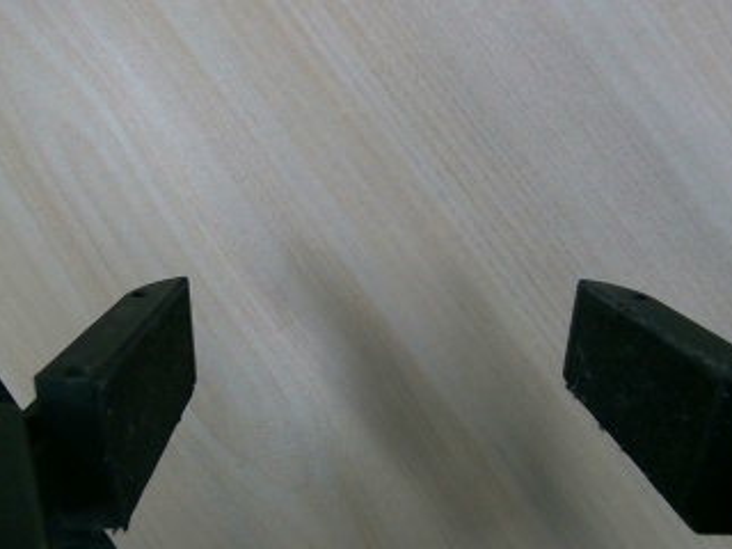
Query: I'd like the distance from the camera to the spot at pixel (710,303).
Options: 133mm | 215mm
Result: 133mm
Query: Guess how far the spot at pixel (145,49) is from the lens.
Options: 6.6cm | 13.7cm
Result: 13.7cm
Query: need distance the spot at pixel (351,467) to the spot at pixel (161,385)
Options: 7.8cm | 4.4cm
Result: 7.8cm
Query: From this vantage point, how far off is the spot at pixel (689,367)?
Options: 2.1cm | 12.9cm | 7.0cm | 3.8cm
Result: 7.0cm
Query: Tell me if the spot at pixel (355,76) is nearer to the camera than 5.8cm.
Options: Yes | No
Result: No
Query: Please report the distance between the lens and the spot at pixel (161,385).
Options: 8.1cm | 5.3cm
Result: 8.1cm
